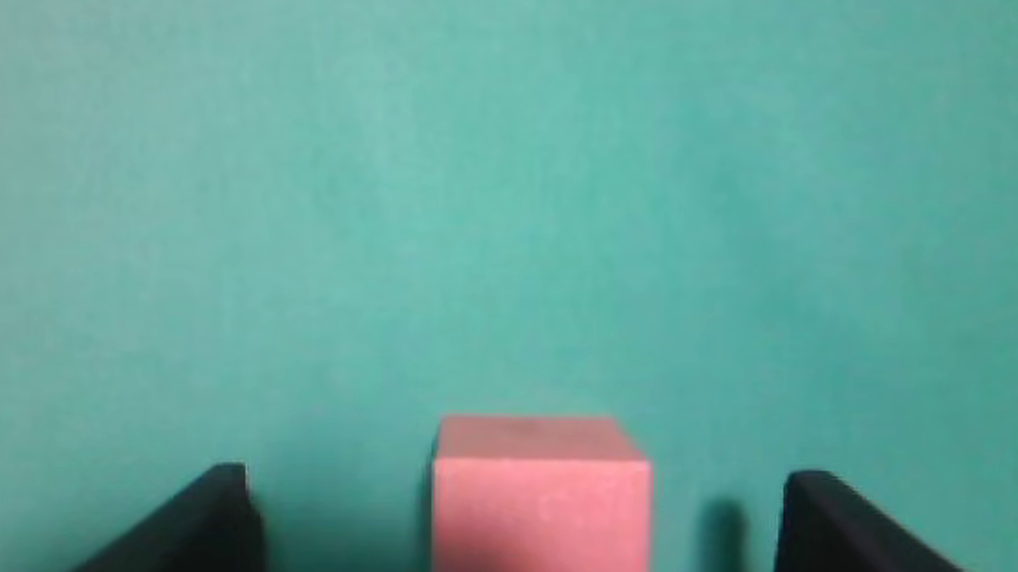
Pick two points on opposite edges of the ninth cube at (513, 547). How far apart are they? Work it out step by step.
Physical size ~ 3.0 cm
Opposite edges: (432, 547), (650, 547)
Size in pixels = 650 - 432 = 218 px
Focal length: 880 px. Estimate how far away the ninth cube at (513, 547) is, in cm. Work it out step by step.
Depth = focal length * physical size / size in pixels = 880 * 3.0 / 218 = 12.1 cm
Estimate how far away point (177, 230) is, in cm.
14.5
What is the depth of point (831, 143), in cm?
15.1
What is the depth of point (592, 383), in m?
0.15
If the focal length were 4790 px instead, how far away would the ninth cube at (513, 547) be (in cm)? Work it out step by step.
Depth = focal length * physical size / size in pixels = 4790 * 3.0 / 218 = 65.9 cm
